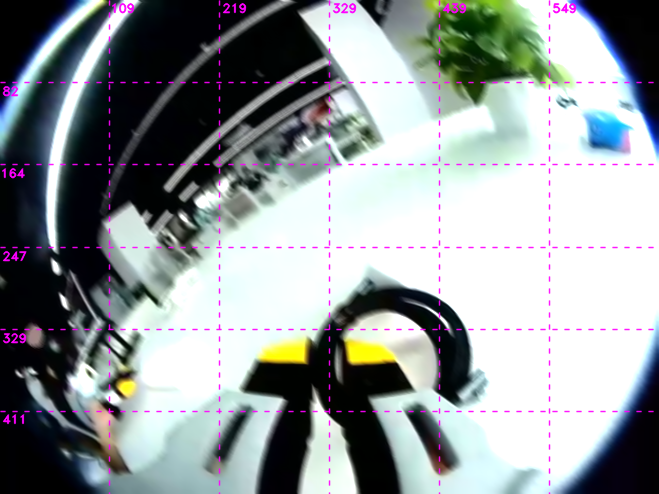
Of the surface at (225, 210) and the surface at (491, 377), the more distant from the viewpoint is the surface at (225, 210).
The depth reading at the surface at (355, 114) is 4237 mm.
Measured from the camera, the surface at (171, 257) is 3244 mm away.
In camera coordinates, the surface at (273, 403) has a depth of 58 mm.
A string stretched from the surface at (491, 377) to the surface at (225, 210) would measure 2789 mm.
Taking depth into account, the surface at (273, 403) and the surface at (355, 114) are 5210 mm apart.
